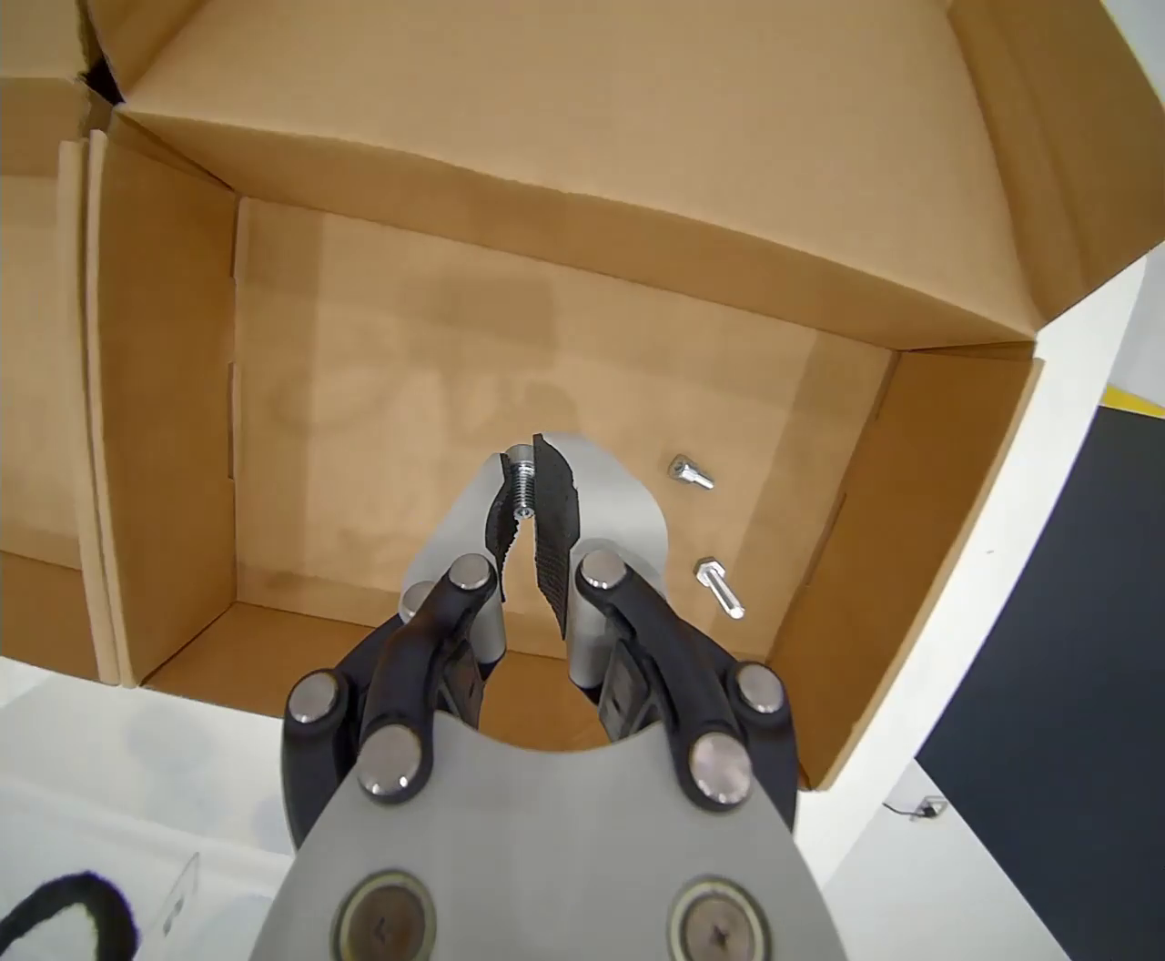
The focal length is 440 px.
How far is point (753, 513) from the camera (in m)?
0.224
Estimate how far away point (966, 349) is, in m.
0.163
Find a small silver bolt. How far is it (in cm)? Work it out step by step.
Location: (681, 469)
Opposite edges: (671, 462), (713, 487)
Span in the image = √((713 − 671)² + (487 − 462)²) = 49 px
Actual span ≈ 2.4 cm
Depth = focal length × actual span ÷ span in the image = 440 × 2.4 ÷ 49 = 21.6 cm
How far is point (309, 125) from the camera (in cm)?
12.0
